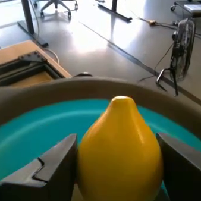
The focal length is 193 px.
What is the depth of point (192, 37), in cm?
158.7
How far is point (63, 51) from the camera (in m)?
2.172
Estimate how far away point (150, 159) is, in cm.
8.4
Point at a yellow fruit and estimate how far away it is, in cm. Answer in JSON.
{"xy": [120, 148], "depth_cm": 8.4}
